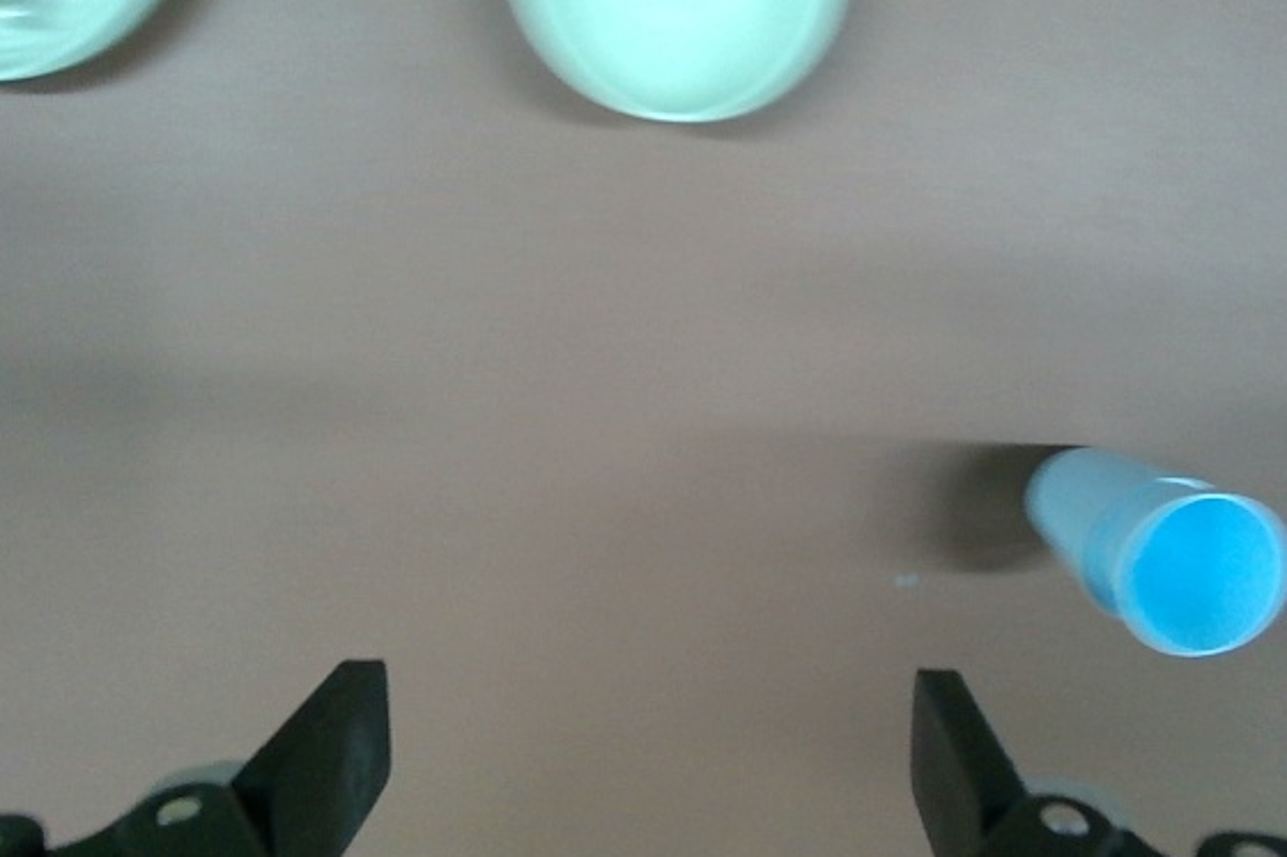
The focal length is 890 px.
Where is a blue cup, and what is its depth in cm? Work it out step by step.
Position in the image: (1184, 559)
Opposite edges: (1028, 507), (1283, 604)
Size in pixels = √((1283 − 1028)² + (604 − 507)²) = 273 px
Actual size ≈ 12.7 cm
Distance from the camera = focal length × actual size / size in pixels = 890 × 12.7 / 273 = 41.4 cm
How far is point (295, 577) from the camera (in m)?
0.47
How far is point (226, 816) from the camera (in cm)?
10.3
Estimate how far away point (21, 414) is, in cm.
43.3
